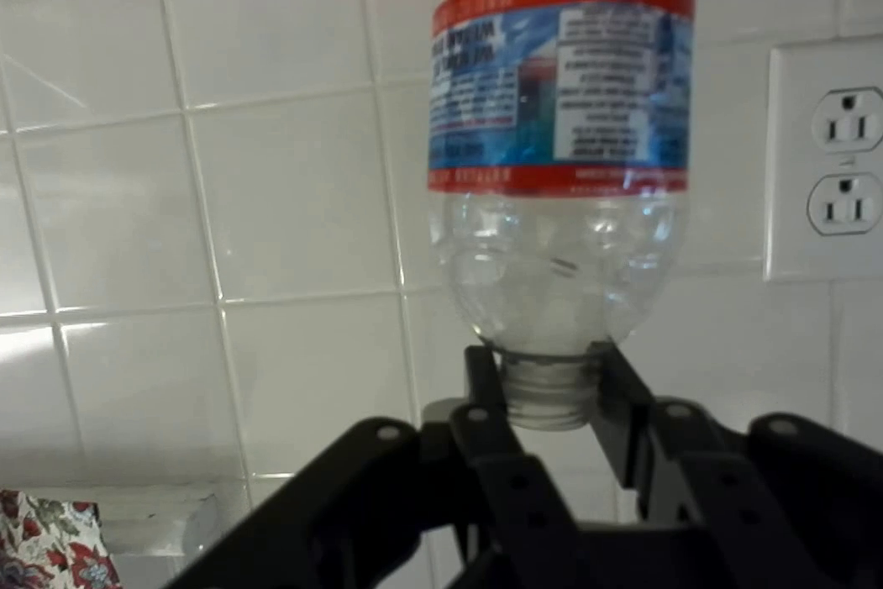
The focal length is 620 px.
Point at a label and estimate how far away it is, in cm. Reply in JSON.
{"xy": [560, 74], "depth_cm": 12.9}
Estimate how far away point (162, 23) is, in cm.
32.7
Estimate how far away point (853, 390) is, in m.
0.305
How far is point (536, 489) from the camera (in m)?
0.096
